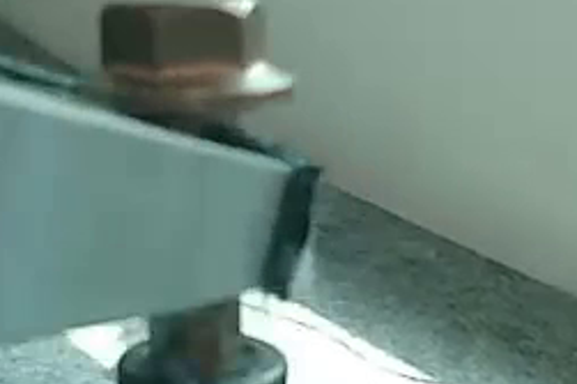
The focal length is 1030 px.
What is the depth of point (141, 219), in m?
0.080
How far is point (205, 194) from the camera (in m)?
0.090
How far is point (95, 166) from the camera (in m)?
0.073
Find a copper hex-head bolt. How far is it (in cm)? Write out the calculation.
Position in the image: (187, 60)
Opposite edges: (104, 65), (265, 56)
Size in the image = √((265 - 104)² + (65 - 56)²) = 161 px
True size ≈ 1.6 cm
Distance = focal length · true size / size in the image = 1030 · 1.6 / 161 = 10.2 cm
